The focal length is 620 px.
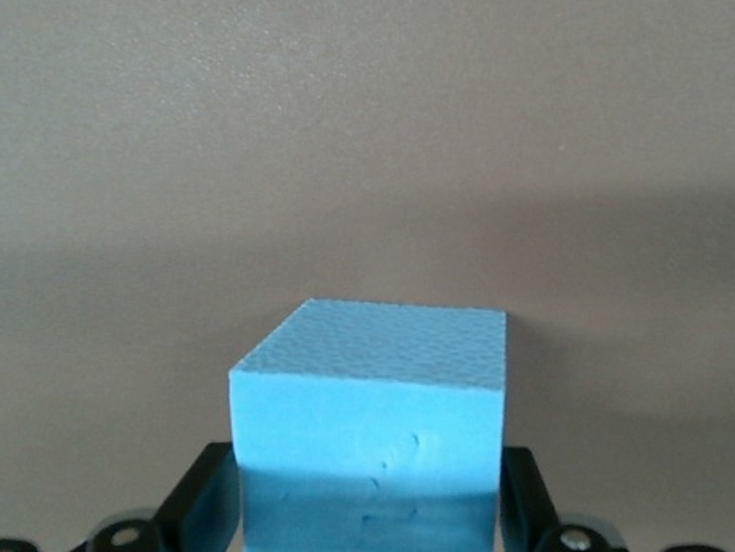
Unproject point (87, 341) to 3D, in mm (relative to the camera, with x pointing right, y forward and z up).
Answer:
(-90, 210, -21)

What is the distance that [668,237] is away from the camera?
6.42 inches

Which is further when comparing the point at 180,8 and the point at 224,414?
the point at 224,414

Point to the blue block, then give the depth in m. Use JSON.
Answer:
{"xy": [377, 398], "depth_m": 0.133}

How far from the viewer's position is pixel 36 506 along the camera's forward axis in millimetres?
230

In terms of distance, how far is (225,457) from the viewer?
0.493ft

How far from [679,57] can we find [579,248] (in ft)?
0.184

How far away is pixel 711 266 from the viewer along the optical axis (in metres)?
0.162

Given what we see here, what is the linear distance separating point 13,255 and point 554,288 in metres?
0.171

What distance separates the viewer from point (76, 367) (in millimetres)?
213

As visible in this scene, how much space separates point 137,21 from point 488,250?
0.121 metres

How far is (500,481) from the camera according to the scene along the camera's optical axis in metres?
0.146

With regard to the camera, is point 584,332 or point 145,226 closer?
point 584,332

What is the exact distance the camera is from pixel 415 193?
0.175 meters

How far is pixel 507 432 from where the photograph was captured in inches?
7.33

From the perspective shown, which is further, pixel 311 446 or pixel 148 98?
pixel 148 98

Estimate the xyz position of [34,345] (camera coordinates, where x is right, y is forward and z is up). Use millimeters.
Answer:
(-110, 214, -23)

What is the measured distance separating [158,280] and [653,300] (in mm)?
148
